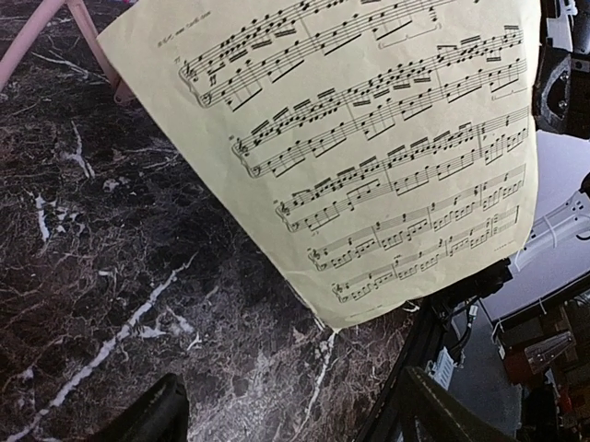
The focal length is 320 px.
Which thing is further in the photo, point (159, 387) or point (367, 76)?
point (367, 76)

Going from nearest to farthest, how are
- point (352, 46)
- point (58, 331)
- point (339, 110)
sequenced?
point (352, 46) → point (339, 110) → point (58, 331)

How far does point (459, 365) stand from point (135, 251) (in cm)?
54.7

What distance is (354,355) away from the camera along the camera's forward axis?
328 mm

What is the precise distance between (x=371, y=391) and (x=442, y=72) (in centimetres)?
32.4

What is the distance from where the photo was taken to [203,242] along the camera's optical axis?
28.2 centimetres

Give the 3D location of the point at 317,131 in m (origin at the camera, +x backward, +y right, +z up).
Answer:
(-0.143, 0.014, 0.042)

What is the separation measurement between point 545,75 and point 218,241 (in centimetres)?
29.7

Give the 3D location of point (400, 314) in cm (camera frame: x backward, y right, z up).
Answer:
(-43.3, 16.7, -13.6)

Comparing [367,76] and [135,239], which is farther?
[135,239]

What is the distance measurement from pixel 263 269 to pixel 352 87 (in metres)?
0.219

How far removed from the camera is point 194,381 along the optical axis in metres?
0.207

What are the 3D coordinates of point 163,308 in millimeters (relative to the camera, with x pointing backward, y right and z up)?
(-224, -95, -66)

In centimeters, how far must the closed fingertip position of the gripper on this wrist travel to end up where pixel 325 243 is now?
10.8

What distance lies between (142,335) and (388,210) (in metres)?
0.186

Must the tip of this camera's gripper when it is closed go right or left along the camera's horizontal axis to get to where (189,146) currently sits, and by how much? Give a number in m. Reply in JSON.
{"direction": "left", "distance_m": 0.050}

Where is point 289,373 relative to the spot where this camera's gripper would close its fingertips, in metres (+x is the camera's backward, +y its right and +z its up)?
(-0.172, -0.001, -0.083)

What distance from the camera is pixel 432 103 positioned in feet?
0.440

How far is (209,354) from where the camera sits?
22.7cm

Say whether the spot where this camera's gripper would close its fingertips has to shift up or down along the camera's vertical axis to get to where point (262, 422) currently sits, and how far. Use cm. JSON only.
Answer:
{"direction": "down", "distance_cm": 10.8}

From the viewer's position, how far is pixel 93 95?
275 mm

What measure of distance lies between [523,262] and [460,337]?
0.194m

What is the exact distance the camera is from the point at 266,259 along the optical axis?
1.059ft

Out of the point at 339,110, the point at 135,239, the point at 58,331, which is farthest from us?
the point at 135,239

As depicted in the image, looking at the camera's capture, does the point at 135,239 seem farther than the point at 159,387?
Yes

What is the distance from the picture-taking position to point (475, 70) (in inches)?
4.85

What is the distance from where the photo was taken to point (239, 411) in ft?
0.705
